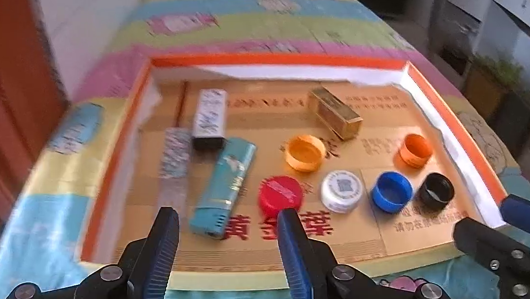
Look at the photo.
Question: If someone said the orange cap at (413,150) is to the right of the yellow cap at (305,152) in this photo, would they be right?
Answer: Yes

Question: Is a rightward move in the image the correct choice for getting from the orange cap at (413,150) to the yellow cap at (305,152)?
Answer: No

